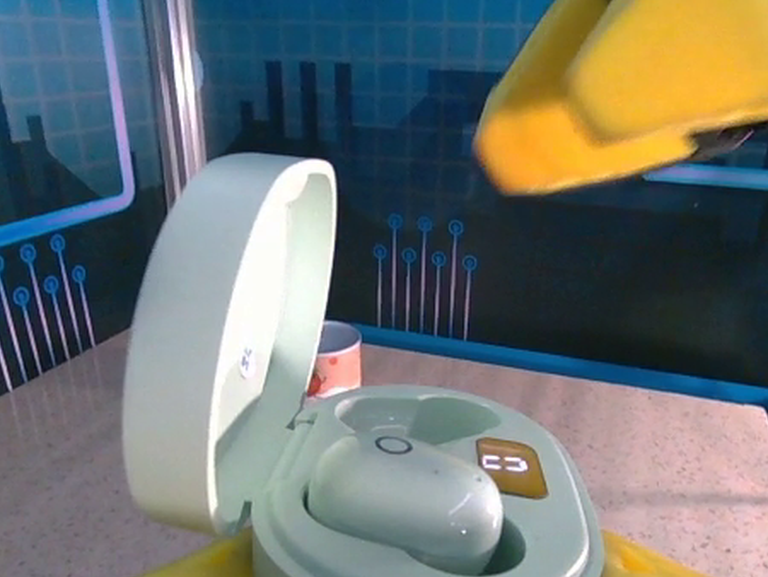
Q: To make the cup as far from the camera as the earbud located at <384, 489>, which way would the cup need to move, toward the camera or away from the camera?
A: toward the camera
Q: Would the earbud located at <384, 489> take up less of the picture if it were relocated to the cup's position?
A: yes
